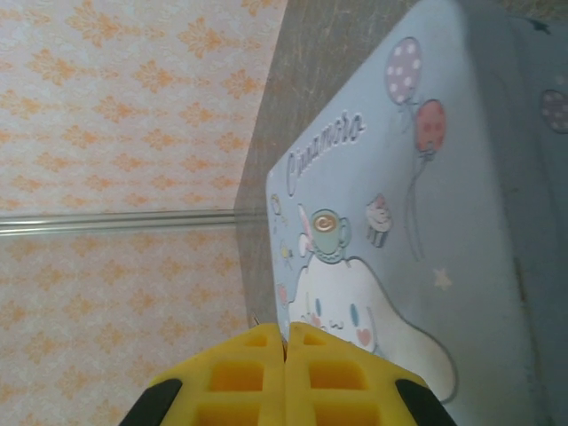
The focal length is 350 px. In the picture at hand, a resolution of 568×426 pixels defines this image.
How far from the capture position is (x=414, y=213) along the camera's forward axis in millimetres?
94

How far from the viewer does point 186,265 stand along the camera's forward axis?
82.6cm

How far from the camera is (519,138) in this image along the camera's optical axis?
0.073 m

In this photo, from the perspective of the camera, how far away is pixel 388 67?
98 mm

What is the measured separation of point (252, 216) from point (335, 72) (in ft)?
1.247

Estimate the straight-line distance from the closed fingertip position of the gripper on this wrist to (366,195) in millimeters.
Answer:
53

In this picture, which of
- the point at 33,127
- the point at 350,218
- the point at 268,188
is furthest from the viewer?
the point at 33,127

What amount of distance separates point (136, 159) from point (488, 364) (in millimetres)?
674

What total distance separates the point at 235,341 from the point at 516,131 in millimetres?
77

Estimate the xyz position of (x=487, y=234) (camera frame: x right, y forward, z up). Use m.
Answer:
(0.042, 0.073, -0.005)

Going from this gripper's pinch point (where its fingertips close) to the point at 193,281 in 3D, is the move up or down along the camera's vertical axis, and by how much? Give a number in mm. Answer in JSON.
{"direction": "down", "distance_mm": 133}

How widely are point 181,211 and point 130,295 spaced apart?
0.733ft

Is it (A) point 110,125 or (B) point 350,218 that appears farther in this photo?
(A) point 110,125

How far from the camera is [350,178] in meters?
0.126

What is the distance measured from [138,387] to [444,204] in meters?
0.778

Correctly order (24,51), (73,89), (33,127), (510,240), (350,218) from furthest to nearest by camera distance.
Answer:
(33,127)
(73,89)
(24,51)
(350,218)
(510,240)

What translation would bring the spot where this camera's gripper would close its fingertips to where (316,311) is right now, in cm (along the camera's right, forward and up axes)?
(1.3, 7.0, -1.2)

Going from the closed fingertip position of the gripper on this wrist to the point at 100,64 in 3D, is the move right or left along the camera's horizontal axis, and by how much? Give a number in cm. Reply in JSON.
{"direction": "left", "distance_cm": 24.9}

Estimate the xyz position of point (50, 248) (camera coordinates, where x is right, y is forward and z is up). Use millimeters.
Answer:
(-529, 766, -85)

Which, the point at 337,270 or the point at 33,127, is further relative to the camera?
the point at 33,127

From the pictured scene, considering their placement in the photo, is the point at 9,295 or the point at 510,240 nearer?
the point at 510,240

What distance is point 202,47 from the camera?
46.1 centimetres

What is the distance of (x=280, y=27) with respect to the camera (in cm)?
44.0

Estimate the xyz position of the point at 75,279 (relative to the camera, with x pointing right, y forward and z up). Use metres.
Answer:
(-0.462, 0.750, -0.151)

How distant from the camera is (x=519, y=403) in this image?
2.69 inches

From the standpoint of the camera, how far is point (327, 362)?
71mm

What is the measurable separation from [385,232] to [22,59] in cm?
52.8
